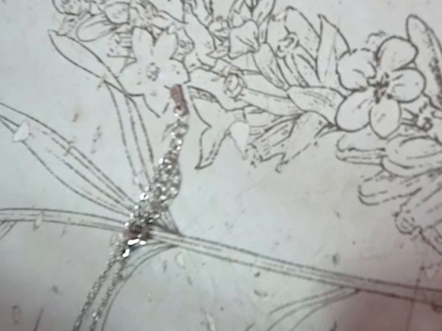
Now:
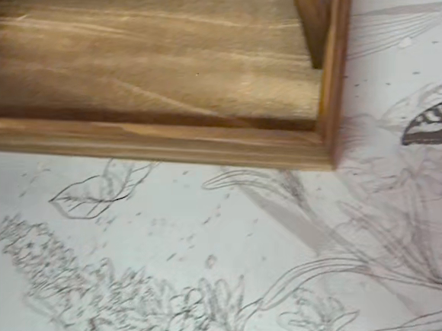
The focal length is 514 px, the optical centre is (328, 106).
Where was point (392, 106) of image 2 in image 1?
out of view
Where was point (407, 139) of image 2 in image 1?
out of view
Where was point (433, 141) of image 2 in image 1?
out of view
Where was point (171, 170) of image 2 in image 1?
out of view
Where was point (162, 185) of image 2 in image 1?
out of view
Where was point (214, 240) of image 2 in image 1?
out of view
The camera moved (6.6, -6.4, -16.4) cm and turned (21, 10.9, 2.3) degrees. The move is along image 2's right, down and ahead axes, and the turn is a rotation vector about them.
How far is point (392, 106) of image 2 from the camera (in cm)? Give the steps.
In image 1: out of view, so can't triangulate
Estimated depth ~ 31.6 cm
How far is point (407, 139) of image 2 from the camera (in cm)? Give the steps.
In image 1: out of view, so can't triangulate
Estimated depth ~ 30.5 cm
